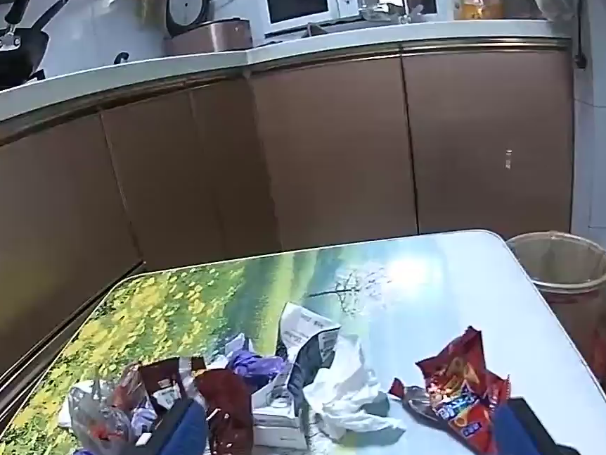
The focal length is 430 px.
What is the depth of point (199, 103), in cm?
93.2
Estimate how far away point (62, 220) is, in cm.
58.5
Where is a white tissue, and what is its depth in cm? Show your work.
Location: (343, 387)
Edge pixels: (312, 413), (376, 379)
Apparent span = sqrt((376 - 312)^2 + (413 - 379)^2) = 72 px
True span ≈ 5.5 cm
Distance = focal length * true span / apparent span = 430 * 5.5 / 72 = 32.8 cm
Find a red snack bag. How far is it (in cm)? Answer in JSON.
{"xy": [464, 393], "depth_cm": 29.1}
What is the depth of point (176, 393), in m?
0.314
